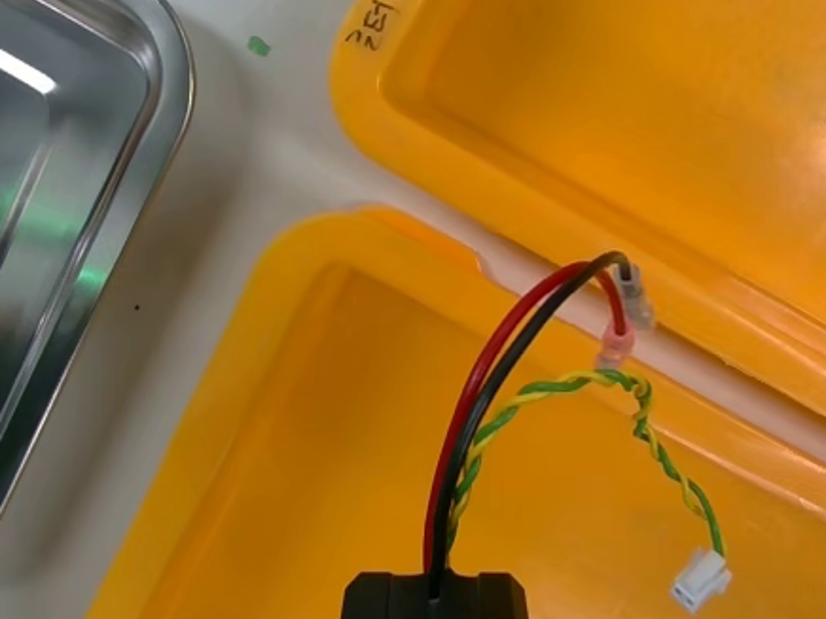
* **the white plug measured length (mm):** 26
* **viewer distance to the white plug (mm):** 284
